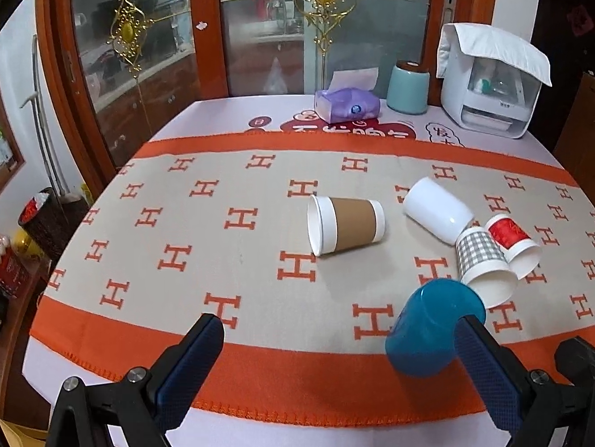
need width of the brown-sleeved paper cup at (337, 223)
A: 11.4 in
B: 2.4 in
C: 5.2 in
D: 25.1 in
-> B
Can you estimate how long the brown-sleeved paper cup at (337, 223) is?
A: 3.9 in
B: 7.7 in
-> A
I'd like the distance from the camera to the brown-sleeved paper cup at (337, 223).
A: 12.1 in
B: 43.9 in
C: 23.1 in
D: 6.4 in
-> A
How far off is the white cup at (429, 203) from whoever took this picture?
A: 3.3 in
B: 6.8 in
C: 13.9 in
-> C
